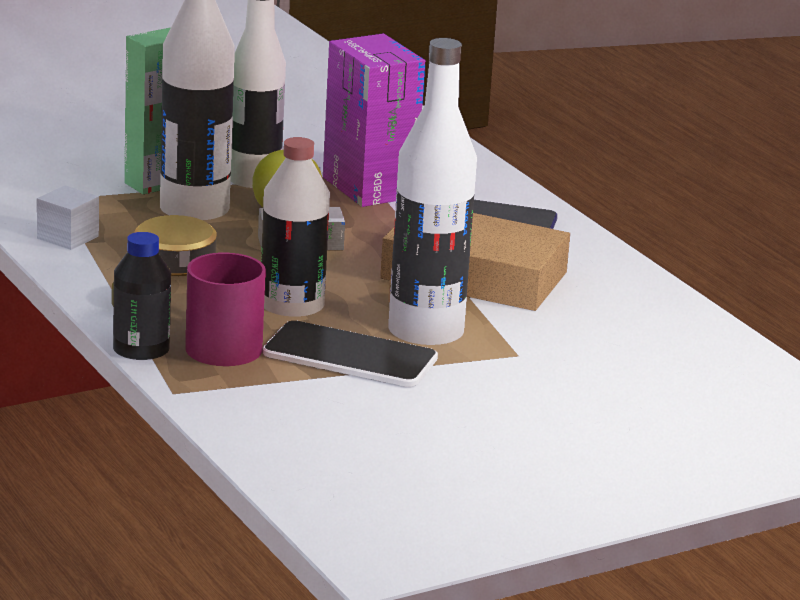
Query: How much is the distance from the bottle at (142, 300) to the point at (354, 342)? Report lengths in feet. Return JSON.
Result: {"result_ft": 0.7}
Query: Judging by depth only, is the point at (478, 129) nearer to the viewer than the box at (369, 114)? Return JSON.
Result: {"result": false}
Query: Pick the farther one: the point at (700, 43) or the point at (265, 300). Return JSON.
Result: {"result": "point at (700, 43)"}
Query: Estimate depth: the bottle at (142, 300). Report lengths in feet. Return JSON.
Result: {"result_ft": 8.1}
